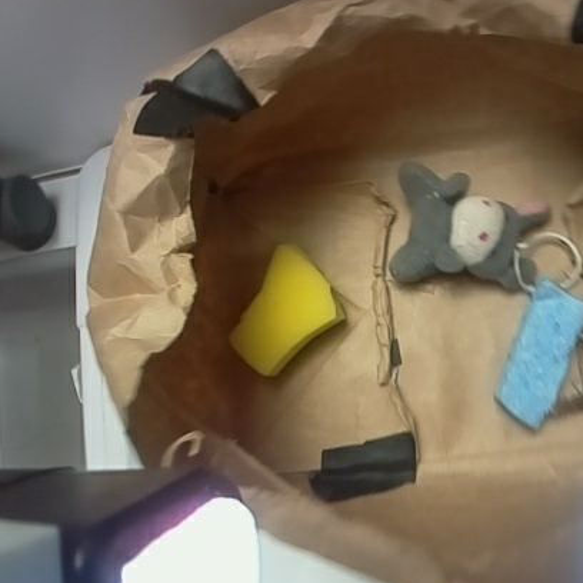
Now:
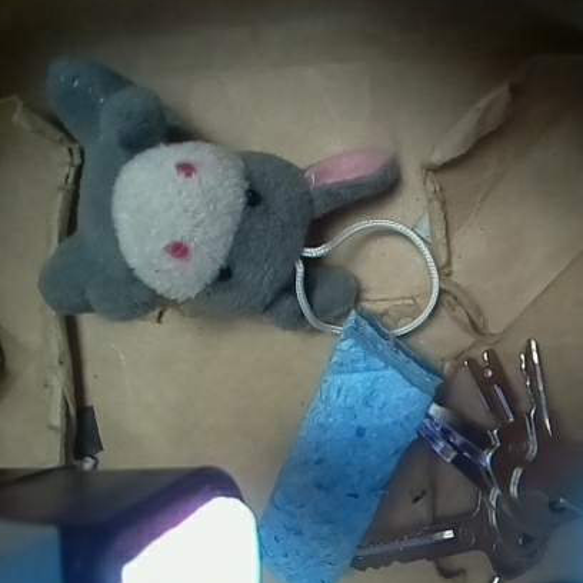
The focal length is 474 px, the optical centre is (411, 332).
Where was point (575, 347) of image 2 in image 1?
out of view
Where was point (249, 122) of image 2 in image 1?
[475, 192]
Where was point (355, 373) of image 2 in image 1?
[550, 301]
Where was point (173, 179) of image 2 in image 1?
[483, 207]
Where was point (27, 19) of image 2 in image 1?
[355, 143]
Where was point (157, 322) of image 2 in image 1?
[431, 292]
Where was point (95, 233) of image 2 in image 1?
[426, 238]
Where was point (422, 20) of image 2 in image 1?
[553, 141]
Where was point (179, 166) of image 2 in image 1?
[483, 202]
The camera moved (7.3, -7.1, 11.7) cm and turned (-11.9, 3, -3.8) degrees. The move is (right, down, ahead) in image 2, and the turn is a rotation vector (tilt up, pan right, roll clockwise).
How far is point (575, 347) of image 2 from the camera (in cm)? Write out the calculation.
Same point in image 1: out of view, so can't triangulate
Depth by eye ≈ 13.4 cm
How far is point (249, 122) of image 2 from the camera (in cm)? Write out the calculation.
Same point in image 1: (475, 192)
Lens distortion: small
With the camera's turn undone = (475, 192) rotated by (11.9, -3, 3.8) degrees = (468, 82)
Shift in x = 468 - 249 = 219 px
Pixels from centre = 468 - 411 = 57 px
Depth = (focal length · move right - pixels from centre · move ahead) / shift = (474 · 7.3 - 57 · 11.7) / 219 = (3460.2 - 666.9) / 219 = 2793.3 / 219 = 12.8 cm
